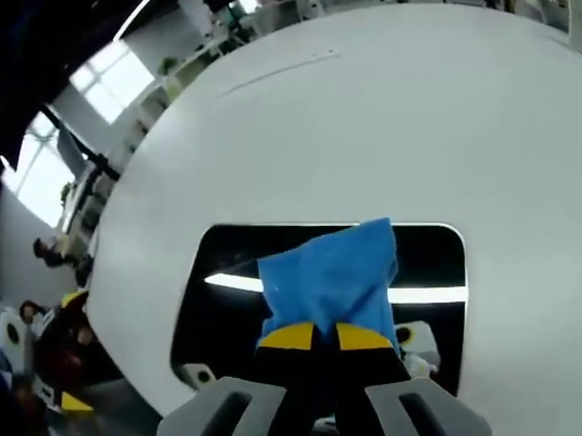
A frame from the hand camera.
In this picture, how far from the camera is the bright ceiling light strip at (430, 295)?
Options: 68 millimeters | 175 millimeters | 281 millimeters | 109 millimeters
109 millimeters
which one is more distant the white table at (387, 121) or the blue cleaning cloth at (328, 277)
Options: the blue cleaning cloth | the white table
the white table
Say the depth of the spot at (257, 127).
Options: 297 millimeters | 175 millimeters
297 millimeters
From the white table at (387, 121), how far is the bright ceiling light strip at (430, 295)?
Options: 60 millimeters | 85 millimeters | 171 millimeters | 121 millimeters
171 millimeters
